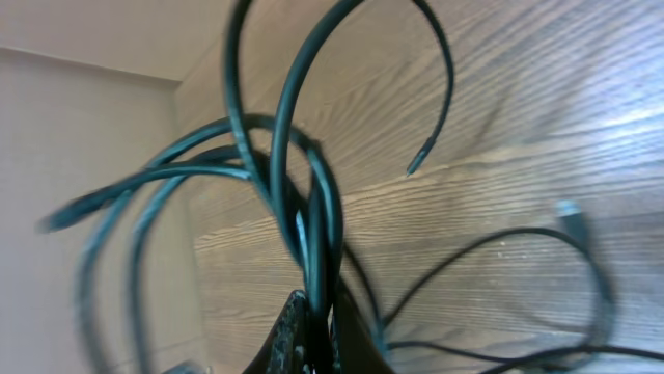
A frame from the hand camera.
1. Need depth of the surface at (503, 232) from the camera.
Roughly 304 millimeters.
2. dist the surface at (212, 86) to the surface at (587, 339)?
Roughly 712 millimeters.
3. hey which is further back, the surface at (587, 339) or the surface at (267, 87)
The surface at (267, 87).
